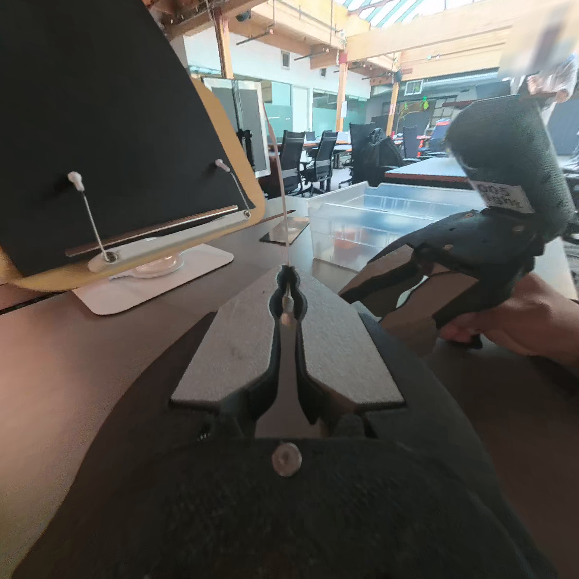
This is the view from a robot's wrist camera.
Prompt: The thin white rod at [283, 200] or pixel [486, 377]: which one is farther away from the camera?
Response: The thin white rod at [283, 200].

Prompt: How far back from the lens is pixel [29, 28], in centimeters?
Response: About 25 centimetres.

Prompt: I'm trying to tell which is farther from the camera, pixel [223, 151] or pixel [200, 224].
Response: Pixel [223, 151].

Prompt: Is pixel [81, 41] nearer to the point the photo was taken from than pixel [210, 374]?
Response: No.

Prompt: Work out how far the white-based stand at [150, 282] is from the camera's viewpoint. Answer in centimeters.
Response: About 38 centimetres.

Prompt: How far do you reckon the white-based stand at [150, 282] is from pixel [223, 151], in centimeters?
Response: About 23 centimetres.

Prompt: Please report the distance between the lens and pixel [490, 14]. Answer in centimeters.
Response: About 442 centimetres.

